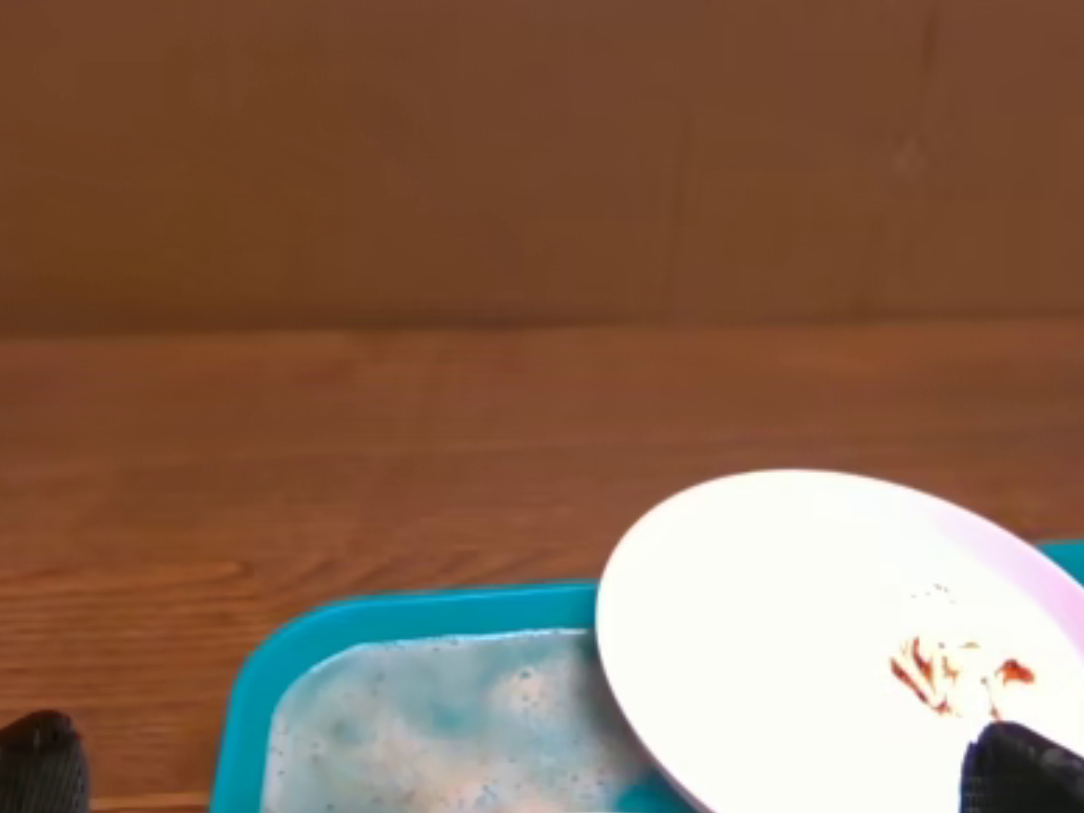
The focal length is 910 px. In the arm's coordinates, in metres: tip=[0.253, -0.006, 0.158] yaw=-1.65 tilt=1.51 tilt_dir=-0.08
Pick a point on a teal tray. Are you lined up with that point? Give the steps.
Teal tray: at (440, 747)
Spot straight below the gripper: below the picture
Offset right in the picture ≈ -0.025 m
Offset up in the picture ≈ 0.145 m
Picture right, in the arm's axes = (cos(yaw), sin(yaw)) = (cos(-1.65), sin(-1.65)) = (-0.079, -0.997)
Picture up, in the arm's axes = (-sin(yaw), cos(yaw)) = (0.997, -0.079)
Move = offset right * picture right + offset up * picture up = -0.025 * (-0.079, -0.997) + 0.145 * (0.997, -0.079) = (0.147, 0.013) m
New position = tip + move = (0.253, -0.006) + (0.147, 0.013) = (0.400, 0.007) m
Length of the move = sqrt(0.147^2 + 0.013^2) = 0.148 m
Lined up (within 0.02 m)? 0.148 >= 0.02, so no
